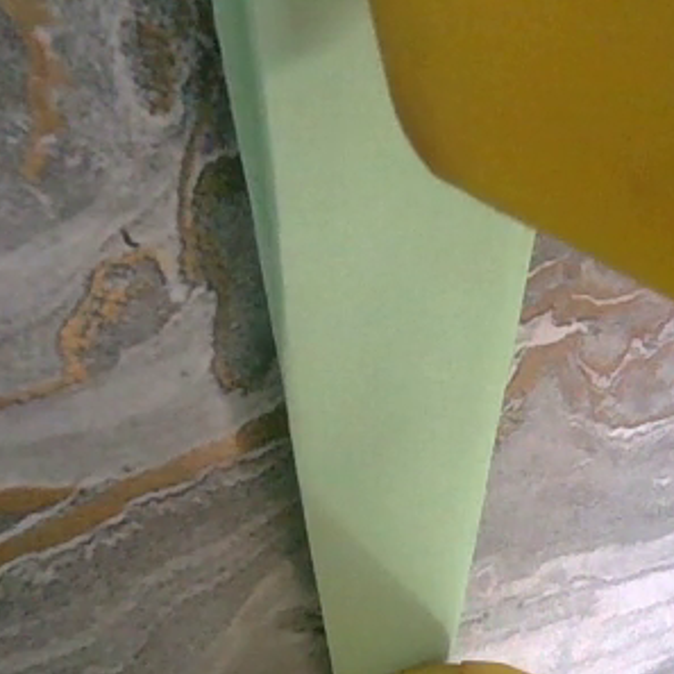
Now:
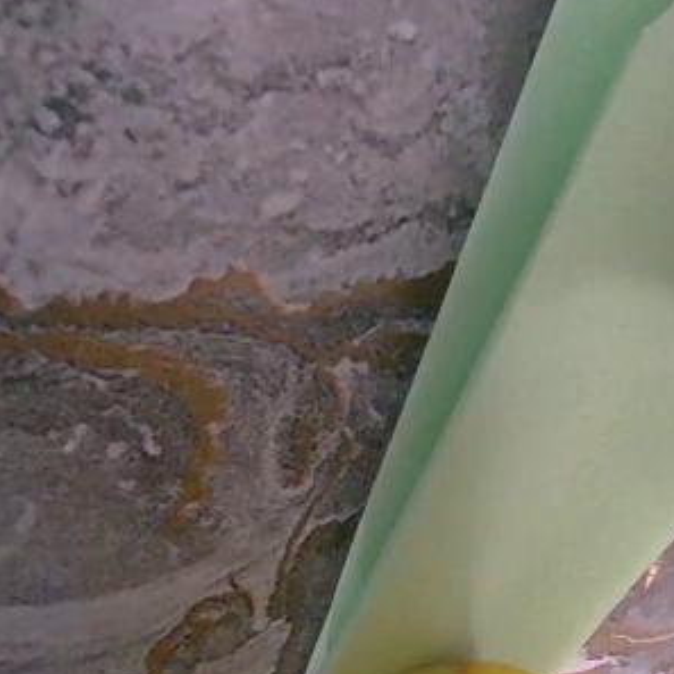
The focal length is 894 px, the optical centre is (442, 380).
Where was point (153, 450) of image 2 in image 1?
out of view
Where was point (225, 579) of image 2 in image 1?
[119, 236]
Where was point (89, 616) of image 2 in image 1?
out of view
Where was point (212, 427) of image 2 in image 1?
[40, 34]
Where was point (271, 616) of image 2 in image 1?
[188, 282]
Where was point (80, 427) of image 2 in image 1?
out of view
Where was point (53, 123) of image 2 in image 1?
out of view
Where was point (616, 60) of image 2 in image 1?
out of view
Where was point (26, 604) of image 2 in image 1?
out of view
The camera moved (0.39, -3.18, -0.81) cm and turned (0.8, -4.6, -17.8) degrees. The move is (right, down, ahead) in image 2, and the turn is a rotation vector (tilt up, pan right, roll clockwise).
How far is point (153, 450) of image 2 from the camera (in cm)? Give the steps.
Match in image 1: out of view, so can't triangulate
Depth ≈ 6.6 cm
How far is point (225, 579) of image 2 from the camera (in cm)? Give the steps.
Match in image 1: (119, 236)
Lens distortion: small
With the camera's turn undone = (119, 236) rotated by (-0.8, 4.6, 17.8) degrees = (253, 173)
Disparity in y = 173 - 579 = -406 px
Pixels from centre = 173 - 380 = -207 px
Depth = (focal length × move down - pixels from centre × move ahead) / disparity = (894 × (-3.18) - (-207) × (-0.81)) / (-406) = (-2842.92 - 167.67) / (-406) = -3010.59 / (-406) = 7.4 cm
